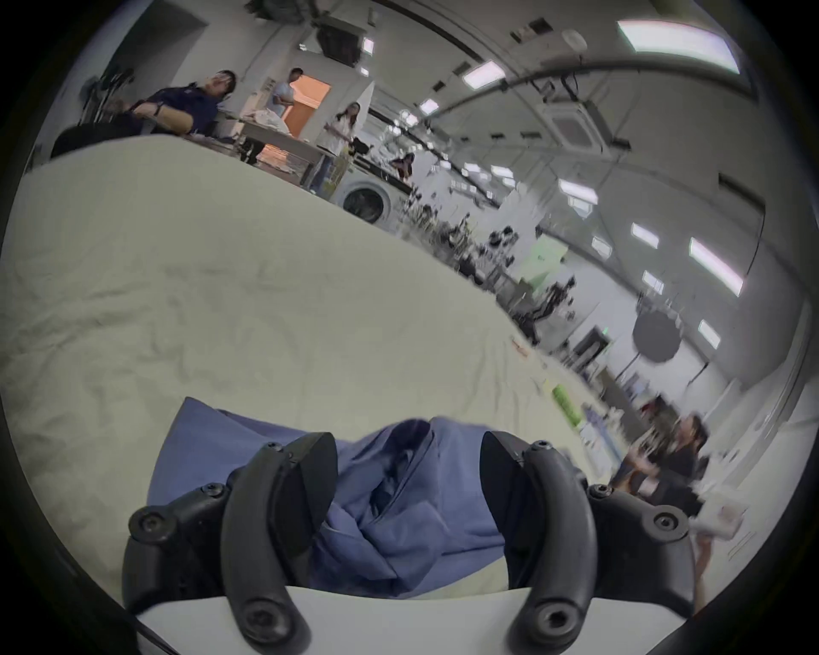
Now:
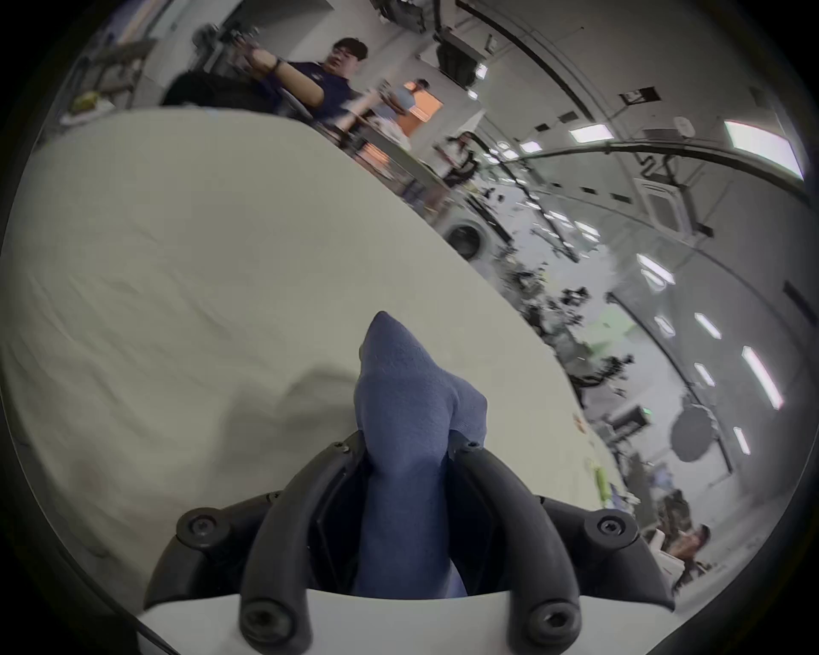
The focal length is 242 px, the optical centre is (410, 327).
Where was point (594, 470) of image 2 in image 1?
[551, 389]
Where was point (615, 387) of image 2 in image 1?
[565, 313]
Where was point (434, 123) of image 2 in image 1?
[326, 107]
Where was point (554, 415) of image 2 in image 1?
[470, 334]
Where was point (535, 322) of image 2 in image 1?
[469, 273]
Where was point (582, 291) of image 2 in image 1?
[508, 230]
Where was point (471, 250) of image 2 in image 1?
[376, 213]
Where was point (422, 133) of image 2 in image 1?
[316, 119]
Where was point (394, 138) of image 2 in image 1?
[272, 125]
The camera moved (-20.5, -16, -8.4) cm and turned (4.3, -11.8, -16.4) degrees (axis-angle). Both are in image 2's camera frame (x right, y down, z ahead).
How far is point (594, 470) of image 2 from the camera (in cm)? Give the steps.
In image 1: (551, 389)
Lens distortion: too large to triangulate
Estimated depth ≈ 69.8 cm
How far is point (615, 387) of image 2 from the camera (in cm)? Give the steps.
In image 1: (565, 313)
Lens distortion: too large to triangulate
Estimated depth ≈ 344.7 cm
